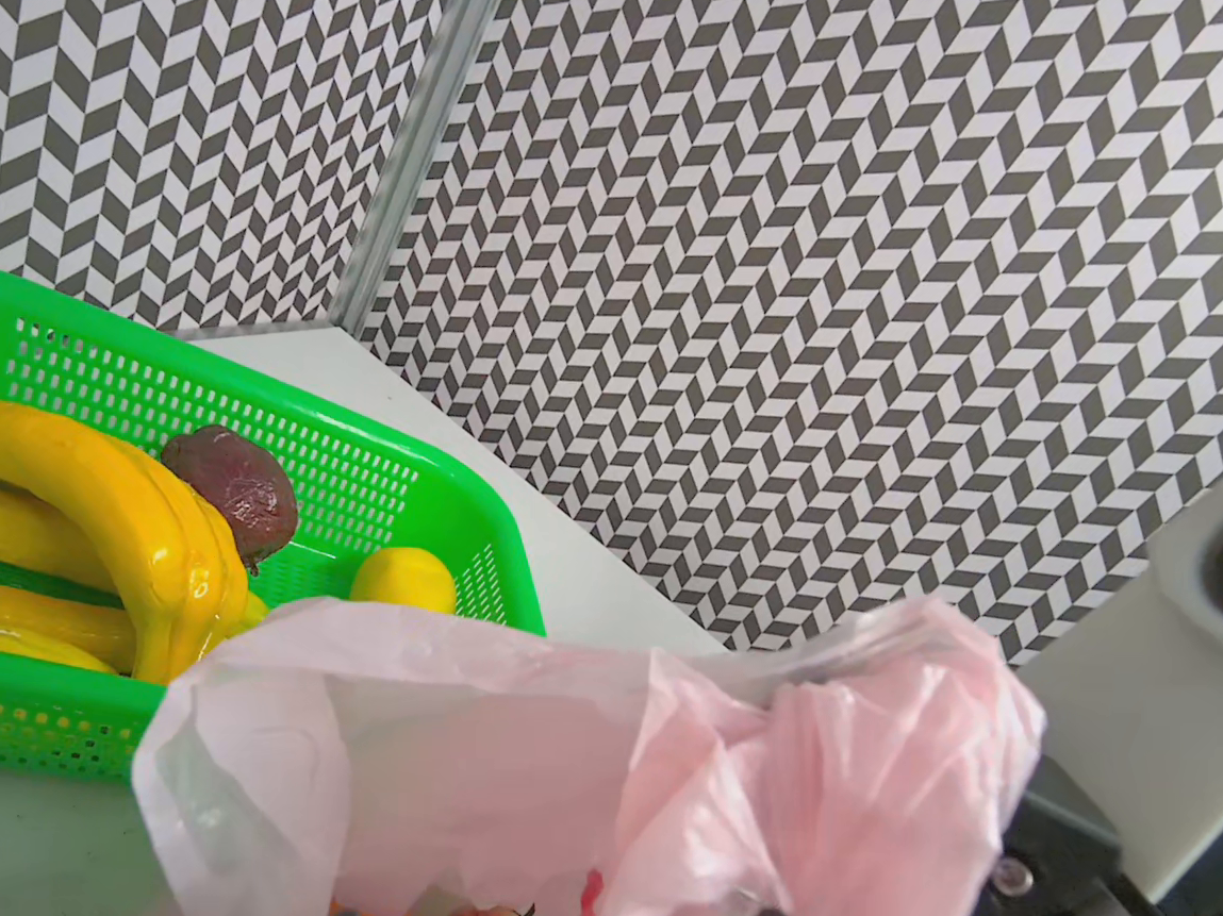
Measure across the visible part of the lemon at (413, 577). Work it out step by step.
True span ≈ 6.3 cm
Endpoints: (359, 570), (455, 584)
Apparent span = √((455 - 359)² + (584 - 570)²) = 97 px
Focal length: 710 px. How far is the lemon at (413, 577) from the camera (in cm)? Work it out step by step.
Distance from the camera = focal length · true span / apparent span = 710 · 6.3 / 97 = 46.1 cm
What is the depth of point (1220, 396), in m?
0.611
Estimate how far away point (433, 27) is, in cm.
71.0
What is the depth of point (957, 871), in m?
0.091
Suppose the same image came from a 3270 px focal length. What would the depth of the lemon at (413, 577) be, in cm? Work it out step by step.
Distance from the camera = focal length · true span / apparent span = 3270 · 6.3 / 97 = 212.4 cm
